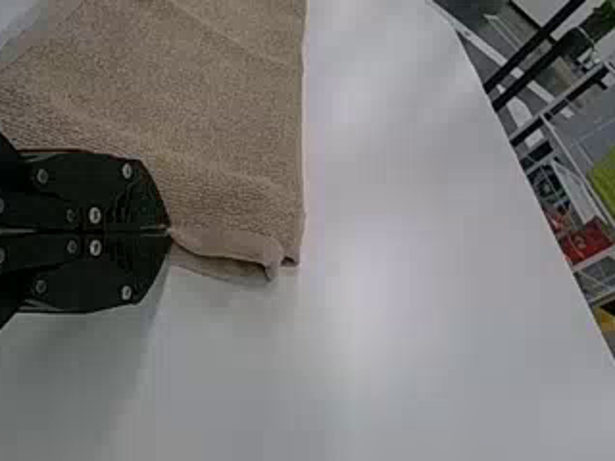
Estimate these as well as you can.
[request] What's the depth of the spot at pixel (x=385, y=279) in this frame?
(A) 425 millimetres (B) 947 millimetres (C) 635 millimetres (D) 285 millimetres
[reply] D
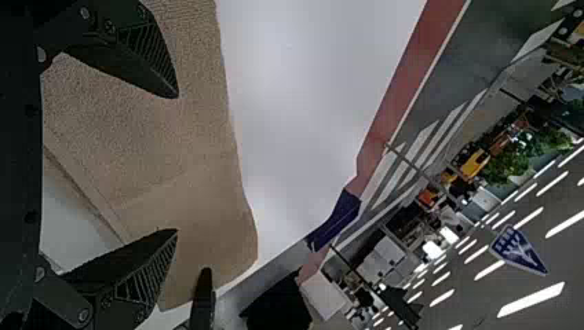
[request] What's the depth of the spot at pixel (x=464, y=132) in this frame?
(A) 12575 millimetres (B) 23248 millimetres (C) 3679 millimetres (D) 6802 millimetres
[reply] D
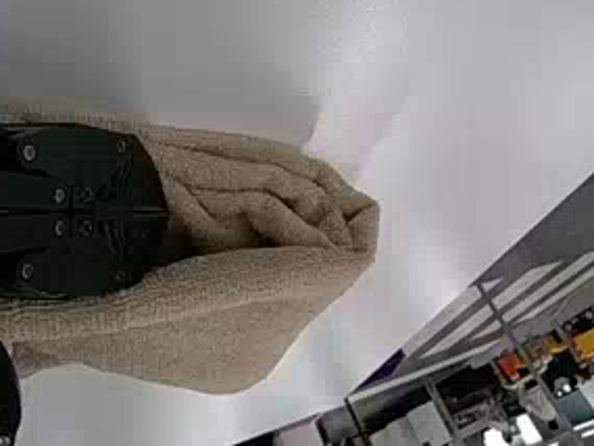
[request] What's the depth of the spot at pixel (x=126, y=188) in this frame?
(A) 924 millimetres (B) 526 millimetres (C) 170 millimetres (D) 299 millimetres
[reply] C
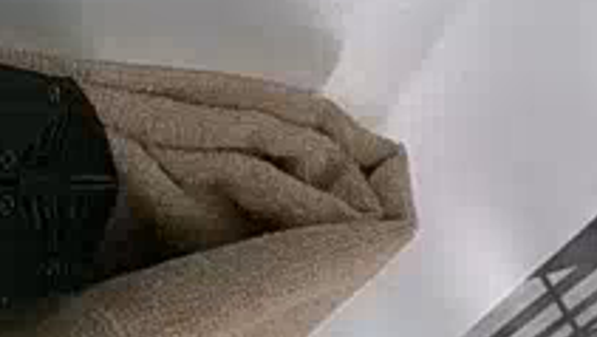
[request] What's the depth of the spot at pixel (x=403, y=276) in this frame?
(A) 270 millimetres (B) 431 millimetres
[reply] B
